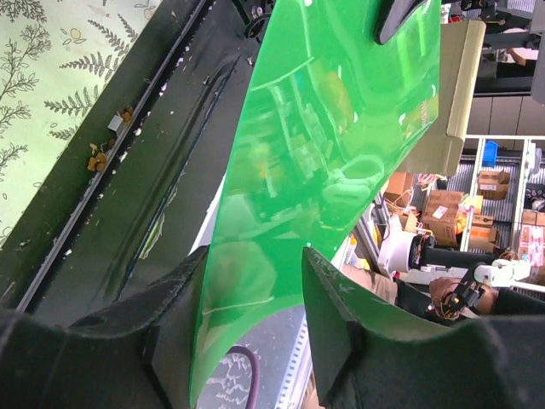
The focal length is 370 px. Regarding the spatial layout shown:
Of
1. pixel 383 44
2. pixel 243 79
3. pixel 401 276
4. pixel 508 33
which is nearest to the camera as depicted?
pixel 383 44

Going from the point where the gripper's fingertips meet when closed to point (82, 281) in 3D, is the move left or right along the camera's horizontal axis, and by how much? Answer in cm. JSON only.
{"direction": "left", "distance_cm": 14.3}

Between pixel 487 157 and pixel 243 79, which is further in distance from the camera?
pixel 487 157

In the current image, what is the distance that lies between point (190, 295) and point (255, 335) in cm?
45.4

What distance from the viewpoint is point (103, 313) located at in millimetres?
79

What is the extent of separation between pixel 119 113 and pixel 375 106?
0.215 metres

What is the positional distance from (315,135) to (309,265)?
0.082 metres

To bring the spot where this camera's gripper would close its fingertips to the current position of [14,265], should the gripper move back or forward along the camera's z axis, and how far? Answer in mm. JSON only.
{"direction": "forward", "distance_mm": 98}

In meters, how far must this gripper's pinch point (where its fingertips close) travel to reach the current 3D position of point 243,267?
0.008

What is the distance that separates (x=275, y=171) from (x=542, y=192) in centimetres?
436.4

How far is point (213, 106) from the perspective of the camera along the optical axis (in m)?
0.388

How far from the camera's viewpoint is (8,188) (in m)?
0.231

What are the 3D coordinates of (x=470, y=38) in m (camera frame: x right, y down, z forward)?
(0.396, -0.332, 0.741)

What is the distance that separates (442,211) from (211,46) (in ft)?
12.376

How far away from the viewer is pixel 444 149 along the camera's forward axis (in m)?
0.707

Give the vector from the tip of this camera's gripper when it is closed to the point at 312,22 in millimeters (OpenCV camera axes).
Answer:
(24, -101, 14)

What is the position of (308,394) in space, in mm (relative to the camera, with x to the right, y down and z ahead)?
(72, 377, 724)

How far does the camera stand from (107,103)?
30.1 centimetres

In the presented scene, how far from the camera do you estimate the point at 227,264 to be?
14.2 cm

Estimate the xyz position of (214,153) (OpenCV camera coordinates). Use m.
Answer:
(-0.064, -0.055, 0.397)

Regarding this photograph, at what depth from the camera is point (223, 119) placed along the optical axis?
40.3cm

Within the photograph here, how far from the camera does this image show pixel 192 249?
38.3cm

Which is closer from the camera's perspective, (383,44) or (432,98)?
(383,44)

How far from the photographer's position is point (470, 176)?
159.34 inches

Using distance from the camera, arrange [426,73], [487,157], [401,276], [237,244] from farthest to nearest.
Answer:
[487,157], [401,276], [426,73], [237,244]

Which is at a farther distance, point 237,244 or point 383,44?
point 383,44
